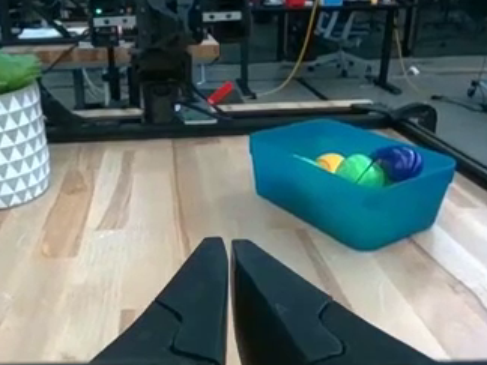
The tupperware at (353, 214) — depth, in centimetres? 43.1
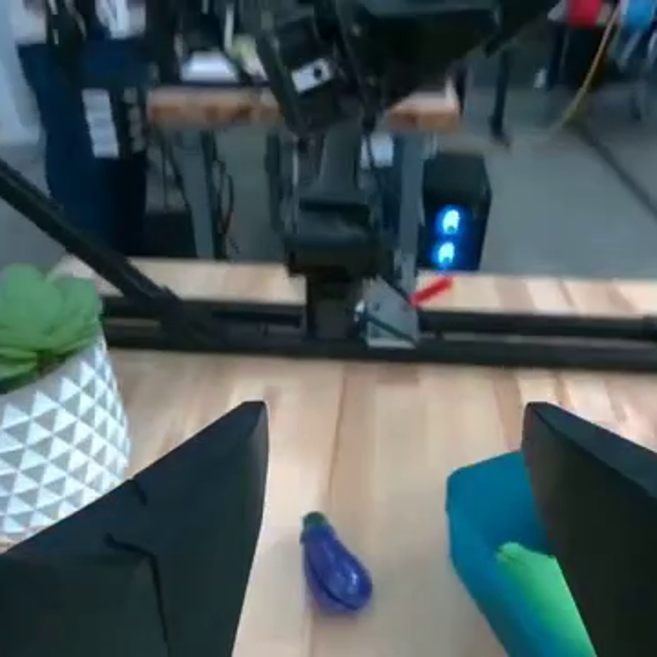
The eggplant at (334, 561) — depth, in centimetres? 36.4
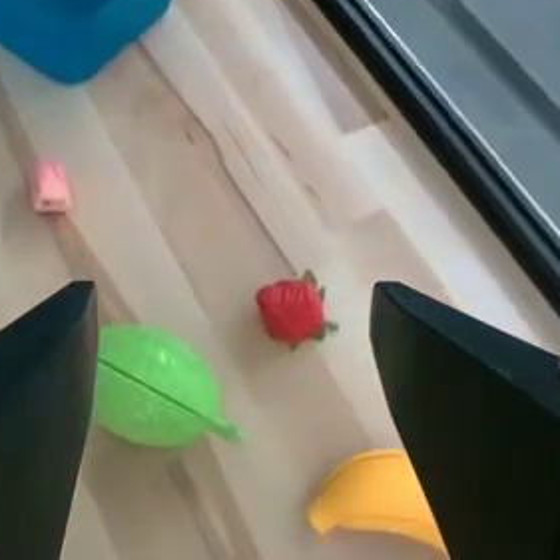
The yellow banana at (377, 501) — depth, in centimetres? 28.2
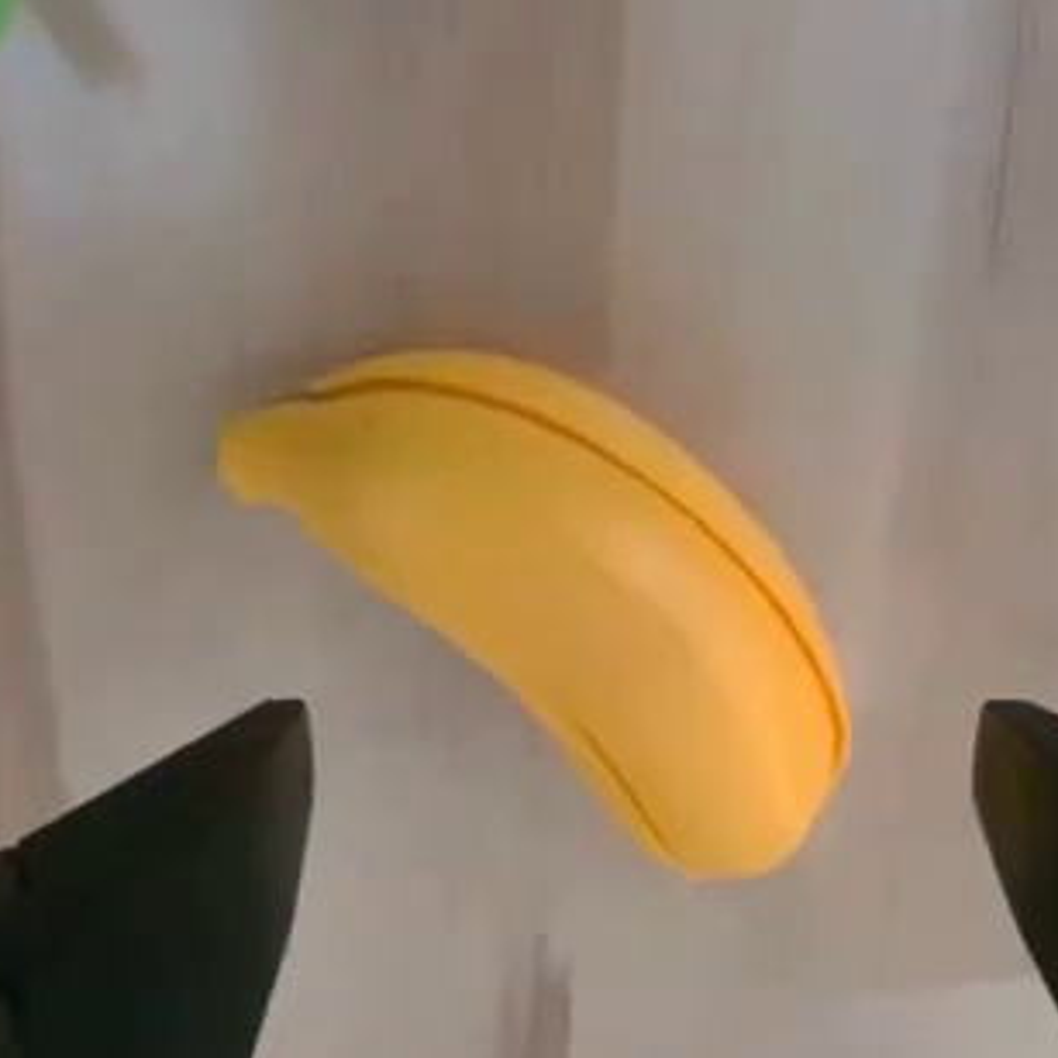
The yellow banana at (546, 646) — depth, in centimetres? 13.6
